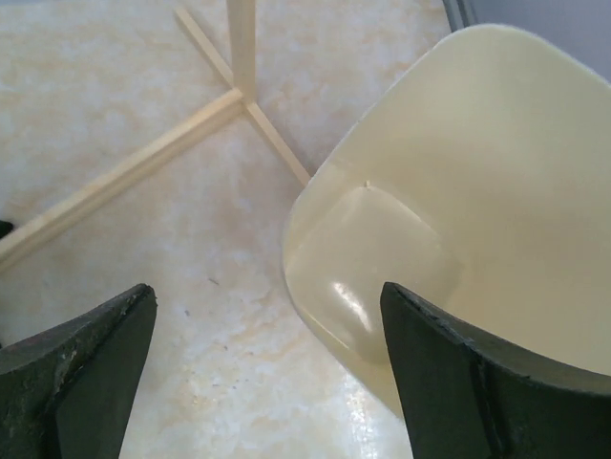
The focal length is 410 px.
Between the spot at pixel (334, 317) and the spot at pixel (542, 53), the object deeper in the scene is the spot at pixel (334, 317).
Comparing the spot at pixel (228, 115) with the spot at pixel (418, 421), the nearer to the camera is the spot at pixel (418, 421).
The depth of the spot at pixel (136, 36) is 48.5 cm.
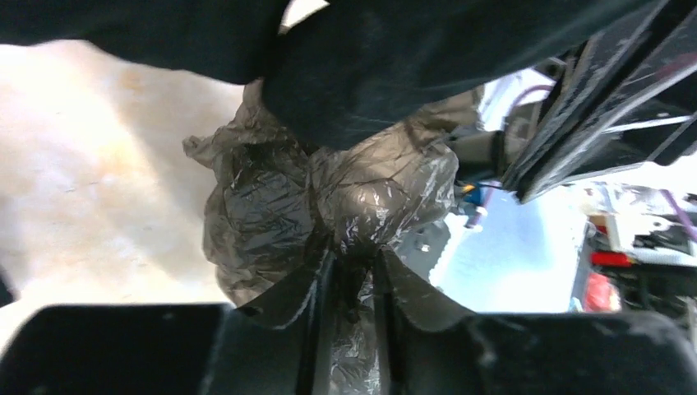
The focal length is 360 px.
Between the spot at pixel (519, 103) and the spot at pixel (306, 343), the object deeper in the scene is the spot at pixel (519, 103).
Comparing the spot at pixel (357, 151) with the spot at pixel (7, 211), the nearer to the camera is the spot at pixel (357, 151).
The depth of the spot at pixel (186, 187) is 23.4 cm.
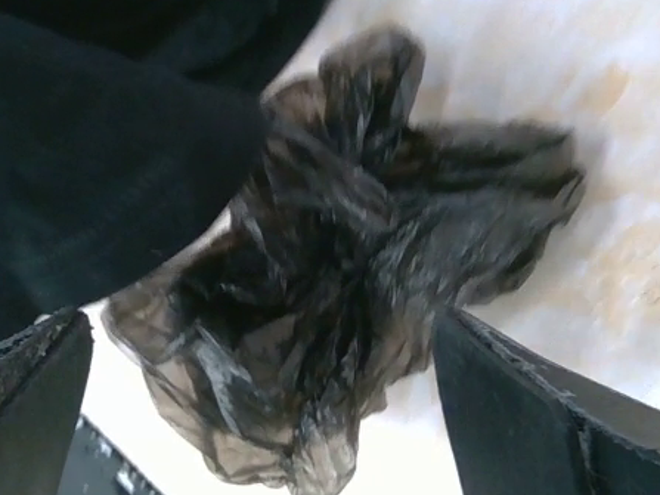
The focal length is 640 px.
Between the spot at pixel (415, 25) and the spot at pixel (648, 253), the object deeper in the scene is the spot at pixel (415, 25).
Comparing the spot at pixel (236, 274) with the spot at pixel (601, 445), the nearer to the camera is the spot at pixel (601, 445).
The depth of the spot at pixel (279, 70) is 34.7 cm.
